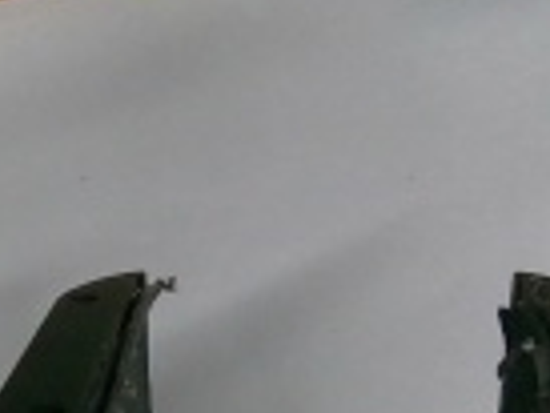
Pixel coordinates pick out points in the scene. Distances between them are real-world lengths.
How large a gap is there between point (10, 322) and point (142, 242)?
2.8 centimetres

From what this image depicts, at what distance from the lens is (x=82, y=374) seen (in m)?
0.08

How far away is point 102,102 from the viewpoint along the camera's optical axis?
16.8 cm

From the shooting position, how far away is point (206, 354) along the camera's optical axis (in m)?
0.15

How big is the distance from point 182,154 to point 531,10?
9.4 cm

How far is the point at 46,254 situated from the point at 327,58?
0.07 meters

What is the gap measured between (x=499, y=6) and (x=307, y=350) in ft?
0.32

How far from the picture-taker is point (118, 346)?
0.09 m

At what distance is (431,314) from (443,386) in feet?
0.05

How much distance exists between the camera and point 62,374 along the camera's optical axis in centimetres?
8.2

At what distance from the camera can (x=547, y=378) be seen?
0.09 meters

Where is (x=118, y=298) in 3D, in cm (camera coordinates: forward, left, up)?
(9.8, 1.8, -1.1)

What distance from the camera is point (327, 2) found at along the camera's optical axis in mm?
193

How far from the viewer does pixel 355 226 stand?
0.567 feet

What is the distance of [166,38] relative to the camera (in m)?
0.18

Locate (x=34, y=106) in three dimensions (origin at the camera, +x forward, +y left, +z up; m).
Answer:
(0.163, 0.045, 0.018)

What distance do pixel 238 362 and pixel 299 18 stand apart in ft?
0.25

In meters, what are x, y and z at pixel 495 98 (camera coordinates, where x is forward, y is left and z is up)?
(0.196, -0.048, 0.023)
